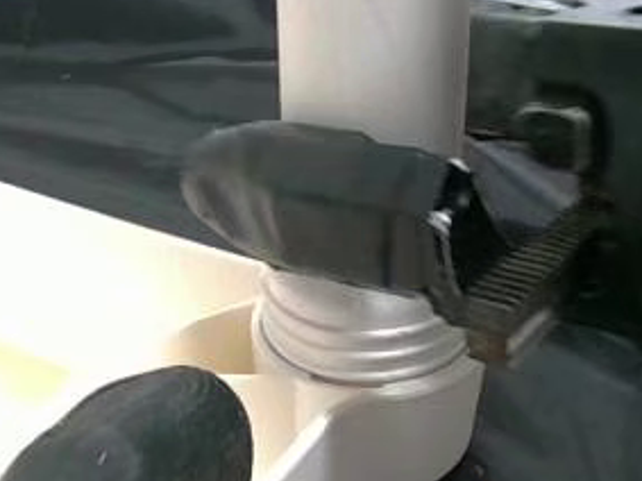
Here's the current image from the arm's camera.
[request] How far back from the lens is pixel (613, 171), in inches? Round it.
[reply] 6in
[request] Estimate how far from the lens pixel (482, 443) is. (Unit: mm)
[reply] 220mm
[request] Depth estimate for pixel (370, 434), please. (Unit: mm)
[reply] 191mm
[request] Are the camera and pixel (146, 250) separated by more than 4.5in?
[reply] yes
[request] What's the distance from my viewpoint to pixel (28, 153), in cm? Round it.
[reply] 36cm
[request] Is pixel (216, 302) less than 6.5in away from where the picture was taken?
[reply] no
